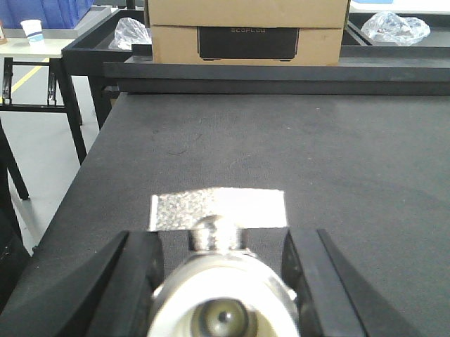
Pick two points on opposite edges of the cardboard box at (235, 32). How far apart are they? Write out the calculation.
Physical size ≈ 44.8 cm
Edge pixels: (152, 32), (342, 32)
Apparent size = 342 − 152 = 190 px
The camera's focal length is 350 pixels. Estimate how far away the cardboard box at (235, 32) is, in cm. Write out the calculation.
Depth = focal length × physical size / apparent size = 350 × 44.8 / 190 = 82.5 cm
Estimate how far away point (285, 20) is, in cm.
80.5
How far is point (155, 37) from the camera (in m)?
0.827
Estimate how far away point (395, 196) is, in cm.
57.6
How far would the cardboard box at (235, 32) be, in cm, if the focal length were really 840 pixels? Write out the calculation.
Depth = focal length × physical size / apparent size = 840 × 44.8 / 190 = 198.1 cm
